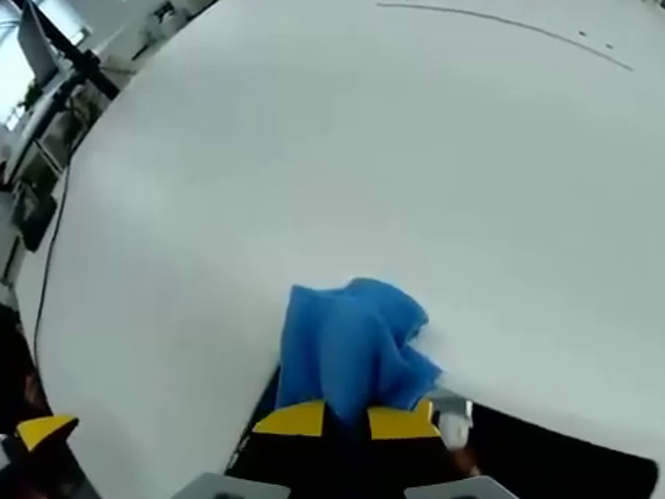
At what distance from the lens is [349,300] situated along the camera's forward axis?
11.7 cm

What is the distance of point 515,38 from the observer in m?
0.206

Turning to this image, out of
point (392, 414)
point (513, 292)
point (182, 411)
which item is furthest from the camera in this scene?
point (182, 411)

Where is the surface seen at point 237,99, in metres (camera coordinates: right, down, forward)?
(-0.090, -0.146, 0.260)

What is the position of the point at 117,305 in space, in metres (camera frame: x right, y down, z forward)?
(-0.179, 0.045, 0.206)

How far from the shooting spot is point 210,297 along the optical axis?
18.1cm

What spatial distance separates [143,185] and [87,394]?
0.207 m

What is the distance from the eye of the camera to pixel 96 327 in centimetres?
20.7

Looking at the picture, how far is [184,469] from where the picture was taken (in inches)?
5.52

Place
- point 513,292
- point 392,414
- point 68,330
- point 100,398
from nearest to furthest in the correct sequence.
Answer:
point 392,414
point 513,292
point 100,398
point 68,330

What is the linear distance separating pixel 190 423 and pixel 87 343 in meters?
0.149

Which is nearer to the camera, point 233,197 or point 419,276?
point 419,276

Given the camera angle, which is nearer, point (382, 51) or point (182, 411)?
point (182, 411)

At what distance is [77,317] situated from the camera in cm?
22.2

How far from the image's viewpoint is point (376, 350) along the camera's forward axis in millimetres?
106

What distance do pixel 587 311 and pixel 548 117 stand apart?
138mm

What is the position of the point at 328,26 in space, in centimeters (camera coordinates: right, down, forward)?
(-0.3, -25.2, 27.9)

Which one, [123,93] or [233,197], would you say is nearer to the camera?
[233,197]

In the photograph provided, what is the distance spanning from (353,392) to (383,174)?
12.7cm

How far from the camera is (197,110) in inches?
10.90

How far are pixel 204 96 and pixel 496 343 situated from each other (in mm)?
346

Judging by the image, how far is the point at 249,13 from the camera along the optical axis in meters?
0.379

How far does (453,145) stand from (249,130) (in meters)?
0.158
